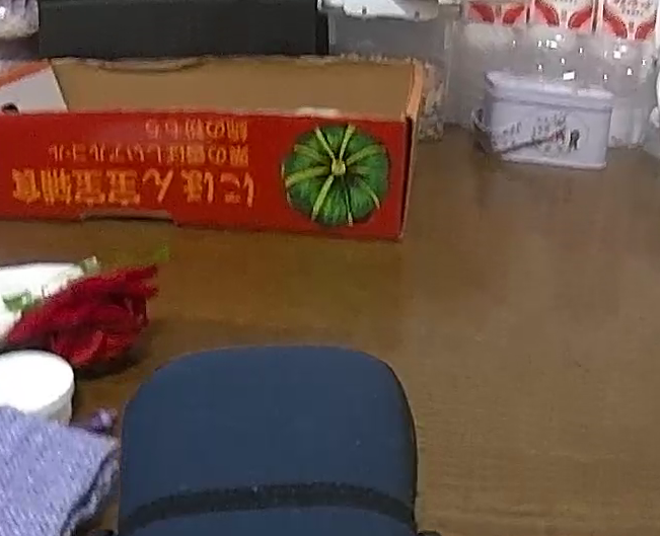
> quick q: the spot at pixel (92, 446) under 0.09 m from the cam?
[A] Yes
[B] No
[B] No
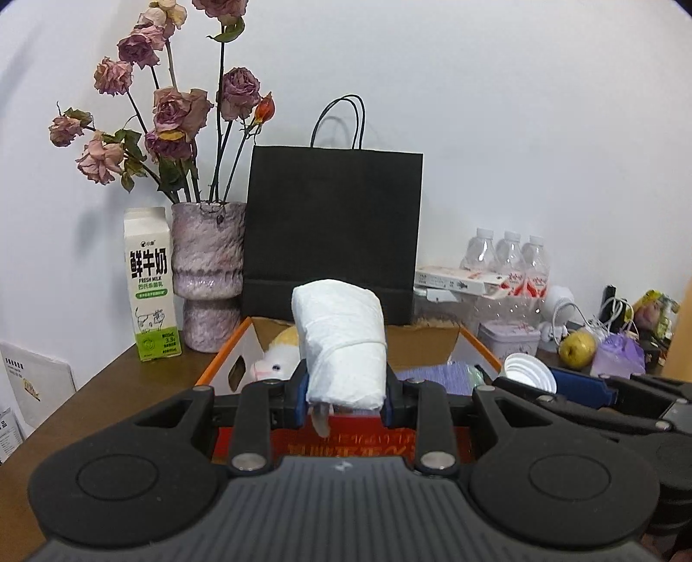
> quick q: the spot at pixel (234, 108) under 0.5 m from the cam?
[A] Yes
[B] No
[A] Yes
